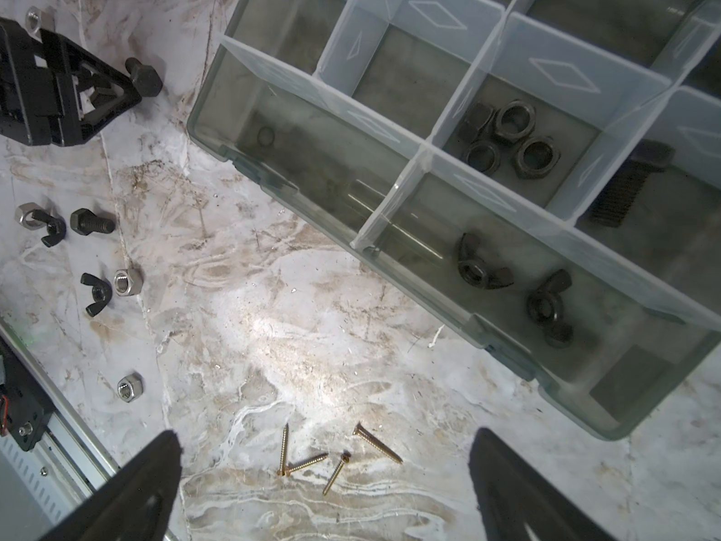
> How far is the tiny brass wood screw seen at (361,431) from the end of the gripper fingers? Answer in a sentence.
The tiny brass wood screw seen at (361,431) sits 15.4 cm from the gripper's fingertips.
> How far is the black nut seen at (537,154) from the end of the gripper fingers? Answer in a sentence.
The black nut seen at (537,154) sits 19.0 cm from the gripper's fingertips.
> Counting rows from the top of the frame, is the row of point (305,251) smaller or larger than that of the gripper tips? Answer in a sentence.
The row number is smaller for point (305,251).
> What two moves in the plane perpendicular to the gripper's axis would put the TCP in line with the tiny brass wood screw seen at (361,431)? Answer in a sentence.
In the tool frame, pointing the fingers straight at the tiny brass wood screw seen at (361,431) calls for a shift of 2.8 cm to the right and 11.8 cm down.
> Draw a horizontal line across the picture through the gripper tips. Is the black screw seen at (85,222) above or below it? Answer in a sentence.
The black screw seen at (85,222) appears above the gripper tips in the picture.
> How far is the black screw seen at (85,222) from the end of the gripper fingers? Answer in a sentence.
The black screw seen at (85,222) sits 31.9 cm from the gripper's fingertips.
